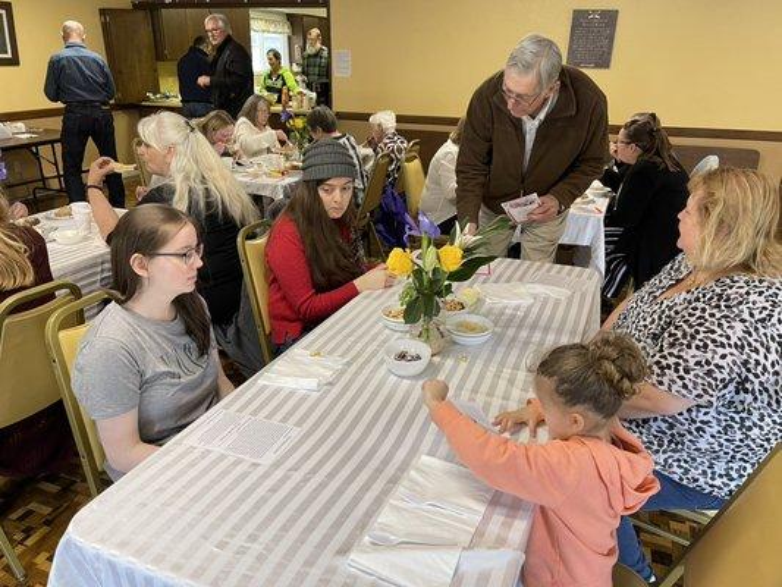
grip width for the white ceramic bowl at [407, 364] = 0.12 meters.
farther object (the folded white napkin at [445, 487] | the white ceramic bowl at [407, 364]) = The white ceramic bowl.
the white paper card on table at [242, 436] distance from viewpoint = 1.79 meters.
